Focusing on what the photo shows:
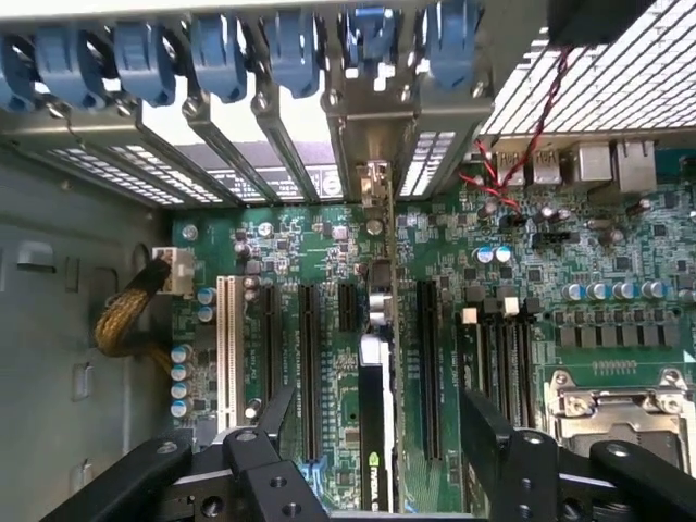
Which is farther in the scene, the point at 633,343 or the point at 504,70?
the point at 633,343

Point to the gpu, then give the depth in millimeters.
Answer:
(375, 404), 154 millimeters

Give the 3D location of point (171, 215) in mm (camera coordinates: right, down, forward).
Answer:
(-96, -27, 232)

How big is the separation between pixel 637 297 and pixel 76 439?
0.868 feet

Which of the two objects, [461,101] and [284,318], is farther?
[284,318]

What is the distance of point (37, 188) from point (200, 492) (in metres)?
0.120

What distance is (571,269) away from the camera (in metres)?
0.221

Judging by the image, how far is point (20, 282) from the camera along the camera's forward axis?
5.48 inches

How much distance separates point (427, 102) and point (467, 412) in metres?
0.098

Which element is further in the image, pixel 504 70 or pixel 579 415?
pixel 579 415

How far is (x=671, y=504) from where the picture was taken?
0.078 m

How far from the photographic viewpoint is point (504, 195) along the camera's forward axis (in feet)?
0.722

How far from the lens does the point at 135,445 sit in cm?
20.0

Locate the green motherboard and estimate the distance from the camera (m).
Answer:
(284, 250), 0.228 m

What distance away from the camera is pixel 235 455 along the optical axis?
0.322 feet

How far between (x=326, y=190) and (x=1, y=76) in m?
0.125

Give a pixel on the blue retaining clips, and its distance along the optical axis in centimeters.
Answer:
[295, 49], 10.1 centimeters

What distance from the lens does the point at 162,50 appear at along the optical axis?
0.112 metres

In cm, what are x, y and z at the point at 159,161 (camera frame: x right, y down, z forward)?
(-6.9, -3.8, 15.5)

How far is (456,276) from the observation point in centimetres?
22.3
